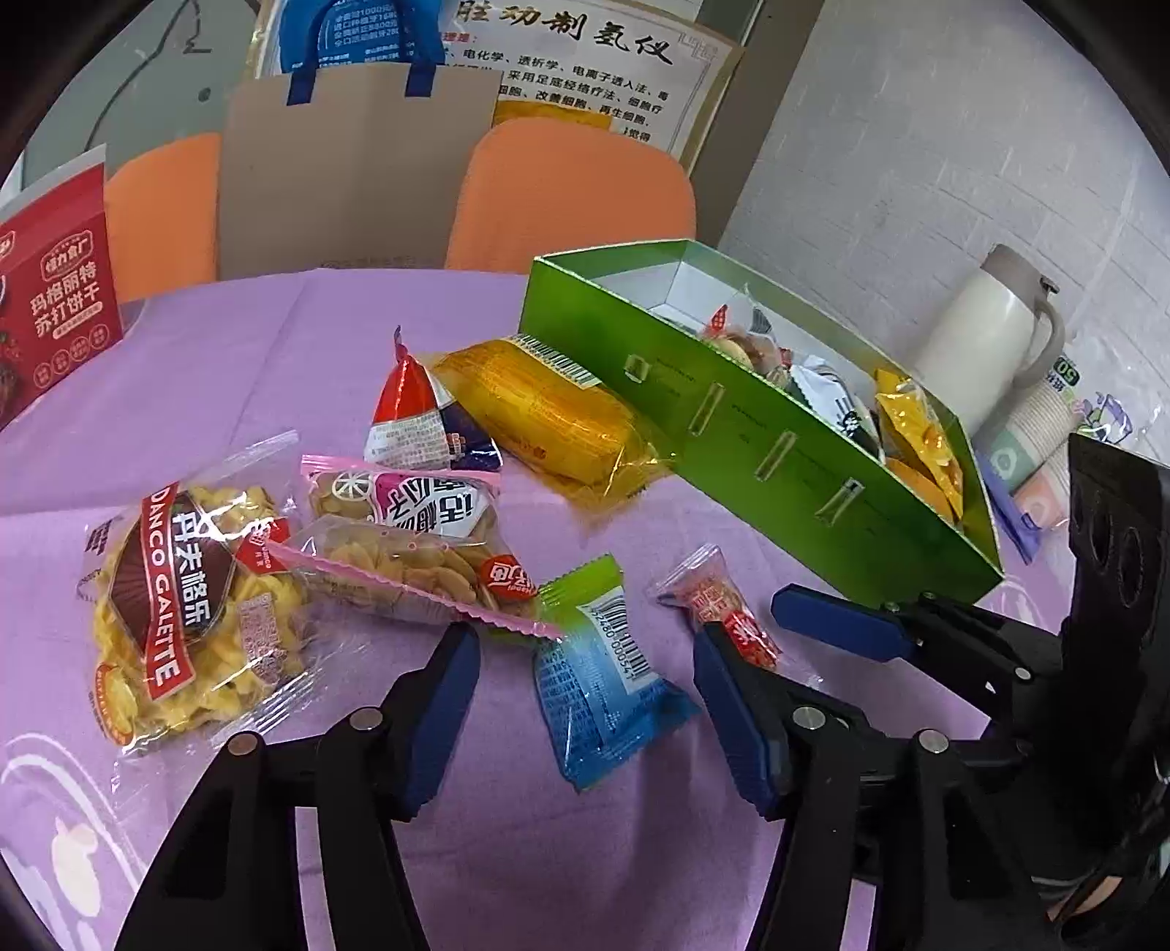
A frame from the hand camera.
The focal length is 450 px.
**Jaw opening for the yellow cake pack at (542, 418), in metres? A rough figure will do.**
~0.05 m

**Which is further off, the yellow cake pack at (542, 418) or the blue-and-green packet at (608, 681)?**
The yellow cake pack

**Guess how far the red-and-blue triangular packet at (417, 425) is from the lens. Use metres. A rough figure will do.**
~0.16 m

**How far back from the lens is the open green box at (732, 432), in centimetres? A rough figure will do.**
~19 cm

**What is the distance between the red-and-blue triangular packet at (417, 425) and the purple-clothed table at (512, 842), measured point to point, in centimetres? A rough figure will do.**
~14 cm

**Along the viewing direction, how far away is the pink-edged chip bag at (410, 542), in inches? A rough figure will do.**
~5 in

